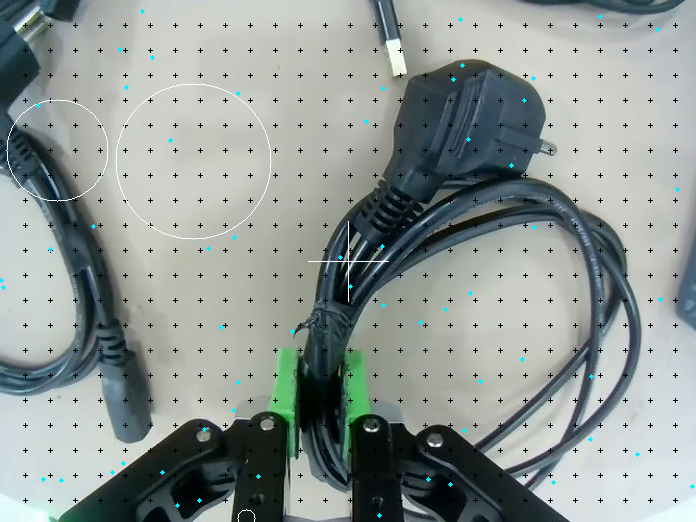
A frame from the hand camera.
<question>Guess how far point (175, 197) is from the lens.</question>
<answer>136 mm</answer>
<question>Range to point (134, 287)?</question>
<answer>149 mm</answer>
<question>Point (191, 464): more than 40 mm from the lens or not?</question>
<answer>yes</answer>
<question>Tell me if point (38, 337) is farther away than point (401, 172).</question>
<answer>yes</answer>
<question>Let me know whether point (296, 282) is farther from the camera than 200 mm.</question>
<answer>no</answer>
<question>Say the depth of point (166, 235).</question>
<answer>142 mm</answer>
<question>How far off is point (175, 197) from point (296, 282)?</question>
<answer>57 mm</answer>
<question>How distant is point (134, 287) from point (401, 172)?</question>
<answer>118 mm</answer>
